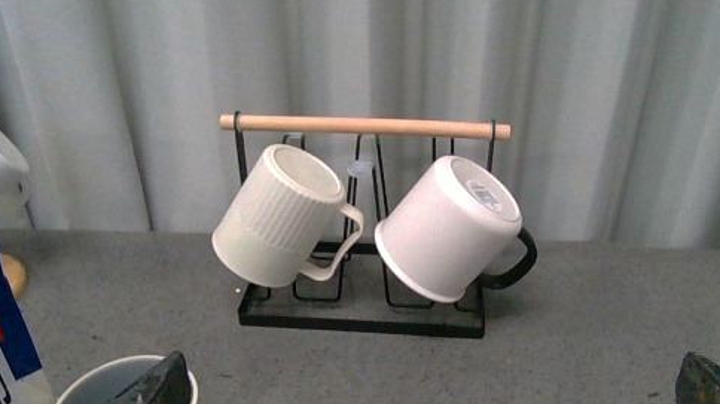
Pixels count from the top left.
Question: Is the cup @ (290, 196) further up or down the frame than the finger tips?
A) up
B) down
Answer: A

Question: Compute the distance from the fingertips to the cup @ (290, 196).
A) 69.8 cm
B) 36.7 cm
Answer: B

